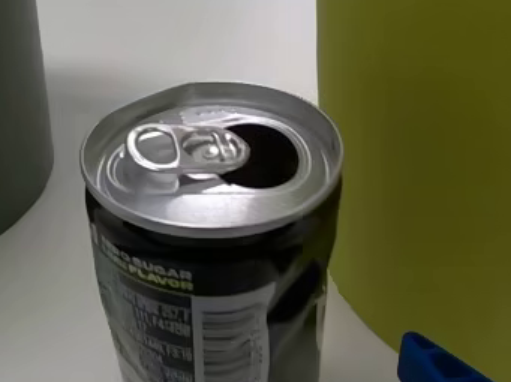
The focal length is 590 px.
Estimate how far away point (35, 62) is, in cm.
26.1
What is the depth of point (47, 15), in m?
0.465
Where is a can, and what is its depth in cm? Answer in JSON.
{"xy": [213, 240], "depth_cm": 10.0}
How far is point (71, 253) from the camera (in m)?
0.247
